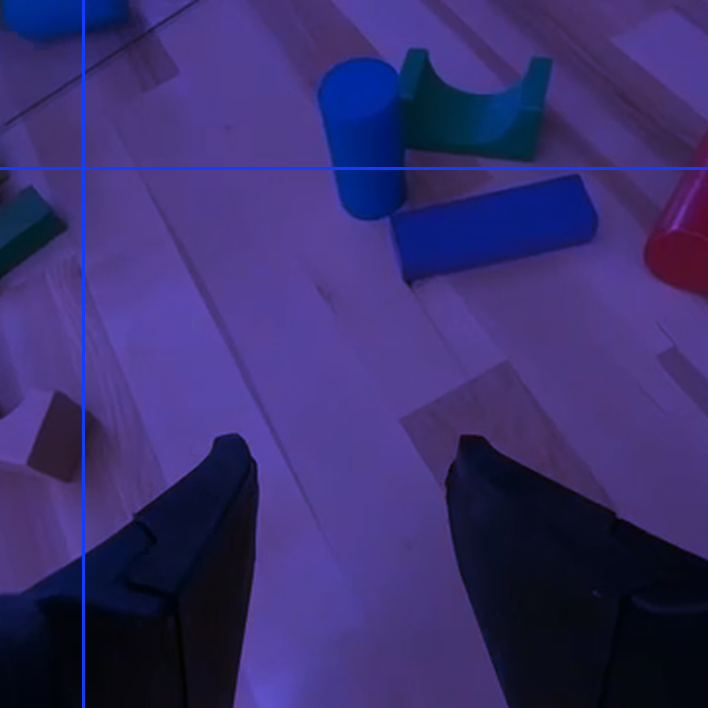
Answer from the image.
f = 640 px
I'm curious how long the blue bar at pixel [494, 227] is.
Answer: 7.5 cm
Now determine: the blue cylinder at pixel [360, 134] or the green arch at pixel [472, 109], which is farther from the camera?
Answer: the green arch
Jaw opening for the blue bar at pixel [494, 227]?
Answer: 2.8 cm
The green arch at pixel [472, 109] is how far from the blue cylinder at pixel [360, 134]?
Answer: 7.7 cm
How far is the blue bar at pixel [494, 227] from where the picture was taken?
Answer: 24.3 cm
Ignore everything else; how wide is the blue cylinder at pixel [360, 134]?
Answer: 2.8 cm
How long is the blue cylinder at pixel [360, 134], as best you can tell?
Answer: 6.3 cm
